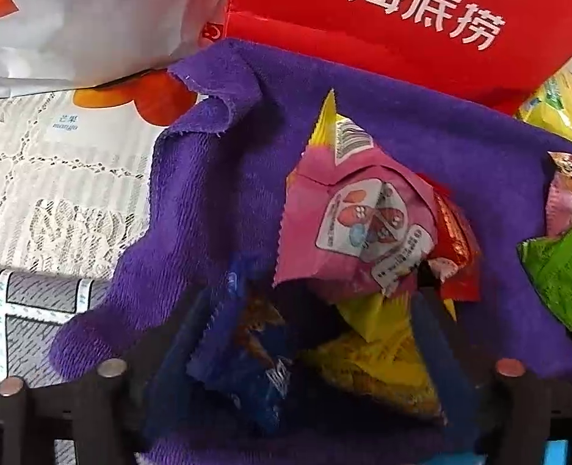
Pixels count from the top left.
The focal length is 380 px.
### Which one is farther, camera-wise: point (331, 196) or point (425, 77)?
Point (425, 77).

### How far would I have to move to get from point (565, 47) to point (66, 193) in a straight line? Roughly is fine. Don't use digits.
Thirty-one centimetres.

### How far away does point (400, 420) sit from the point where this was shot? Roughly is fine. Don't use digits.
Fifteen centimetres.

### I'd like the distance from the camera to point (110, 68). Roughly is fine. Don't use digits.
Nineteen centimetres.

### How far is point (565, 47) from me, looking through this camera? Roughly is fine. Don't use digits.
Seventeen centimetres.

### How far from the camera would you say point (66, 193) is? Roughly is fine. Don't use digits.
Seventeen centimetres.

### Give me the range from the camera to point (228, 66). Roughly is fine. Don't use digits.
Eighteen centimetres.

